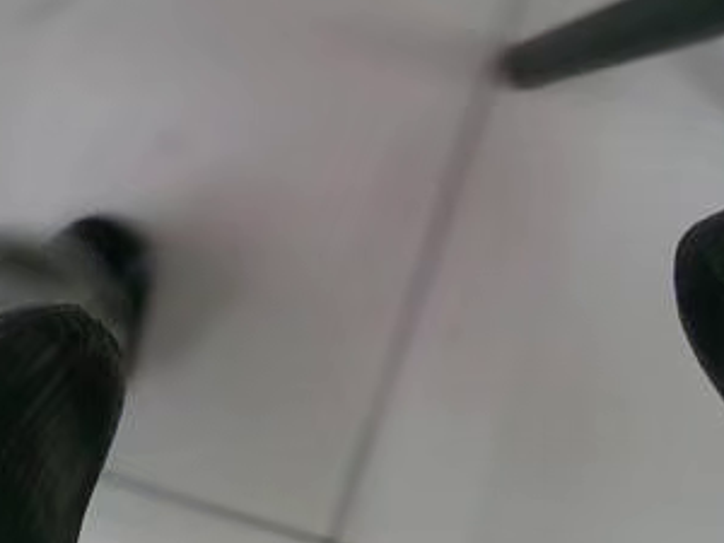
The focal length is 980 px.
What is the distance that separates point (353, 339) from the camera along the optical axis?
2.089ft

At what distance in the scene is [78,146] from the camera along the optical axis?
608 millimetres

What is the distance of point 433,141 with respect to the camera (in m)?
0.629

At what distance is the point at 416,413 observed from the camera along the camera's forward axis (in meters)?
0.646

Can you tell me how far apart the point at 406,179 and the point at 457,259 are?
61mm

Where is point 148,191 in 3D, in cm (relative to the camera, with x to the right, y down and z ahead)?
(-13.6, -5.1, 61.4)

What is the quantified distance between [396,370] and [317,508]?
4.08 inches

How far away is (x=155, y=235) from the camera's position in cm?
61.7

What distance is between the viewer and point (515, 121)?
63.1cm

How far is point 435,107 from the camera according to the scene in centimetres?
62.6

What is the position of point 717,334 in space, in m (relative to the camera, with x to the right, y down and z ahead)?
(0.034, 0.006, 0.096)

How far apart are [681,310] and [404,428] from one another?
55.0 cm

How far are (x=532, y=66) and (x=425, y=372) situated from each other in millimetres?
208

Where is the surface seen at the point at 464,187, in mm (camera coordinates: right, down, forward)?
(66, -55, 633)

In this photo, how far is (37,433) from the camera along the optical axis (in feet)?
0.262

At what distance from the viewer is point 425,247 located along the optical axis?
2.086ft
